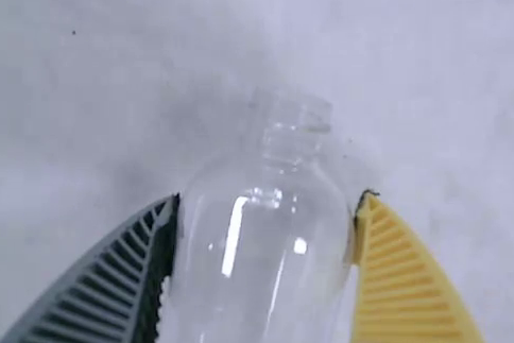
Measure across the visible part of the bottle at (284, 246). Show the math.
Real size ≈ 4.2 cm
Endpoints: (180, 233), (350, 255)
Size in pixels = √((350 - 180)² + (255 - 233)²) = 171 px
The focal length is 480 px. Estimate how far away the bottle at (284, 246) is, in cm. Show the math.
Distance from the camera = focal length × real size / size in pixels = 480 × 4.2 / 171 = 11.8 cm
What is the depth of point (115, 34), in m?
0.13
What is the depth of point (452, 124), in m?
0.13
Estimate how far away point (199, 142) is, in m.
0.13
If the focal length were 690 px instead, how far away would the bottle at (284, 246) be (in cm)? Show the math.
Distance from the camera = focal length × real size / size in pixels = 690 × 4.2 / 171 = 16.9 cm
